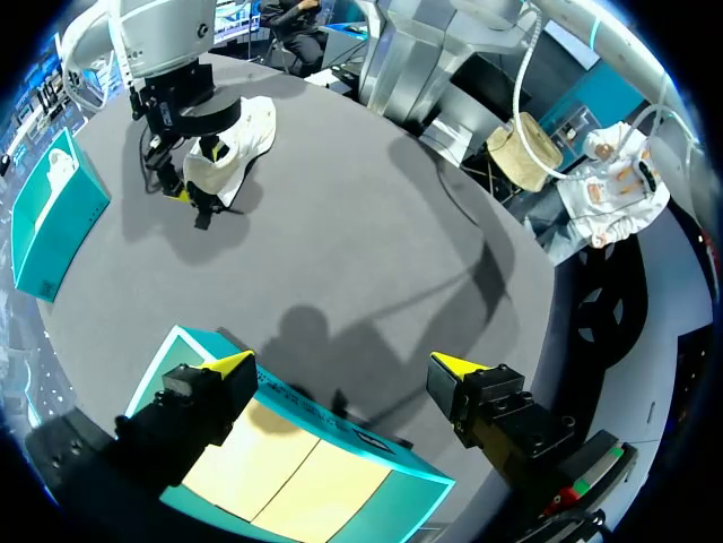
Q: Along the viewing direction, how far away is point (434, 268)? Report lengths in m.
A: around 0.431 metres
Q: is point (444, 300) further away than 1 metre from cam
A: no
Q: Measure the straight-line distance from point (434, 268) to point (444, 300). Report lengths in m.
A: around 0.062 metres
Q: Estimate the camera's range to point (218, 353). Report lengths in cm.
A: around 20.5 centimetres
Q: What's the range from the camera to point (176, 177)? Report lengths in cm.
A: around 23.2 centimetres
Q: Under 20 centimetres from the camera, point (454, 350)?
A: no
